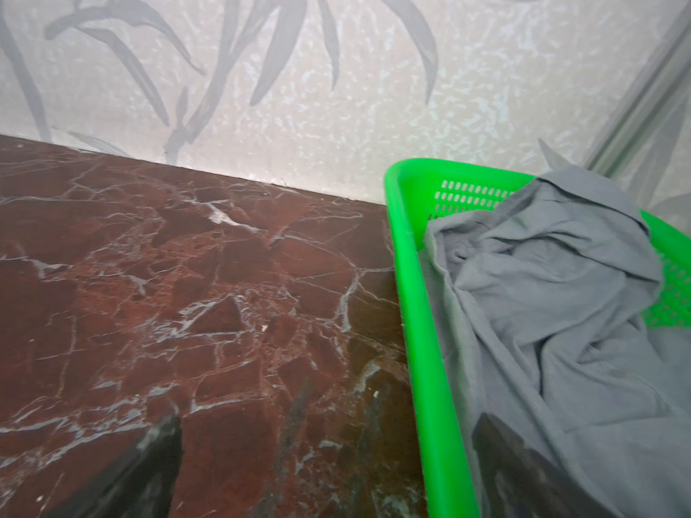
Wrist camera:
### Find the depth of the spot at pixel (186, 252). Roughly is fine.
about 29 centimetres

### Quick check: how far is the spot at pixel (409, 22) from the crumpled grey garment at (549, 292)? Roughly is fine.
about 32 centimetres

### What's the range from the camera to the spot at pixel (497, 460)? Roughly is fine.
about 8 centimetres

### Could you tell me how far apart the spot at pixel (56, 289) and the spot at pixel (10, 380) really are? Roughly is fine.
about 8 centimetres

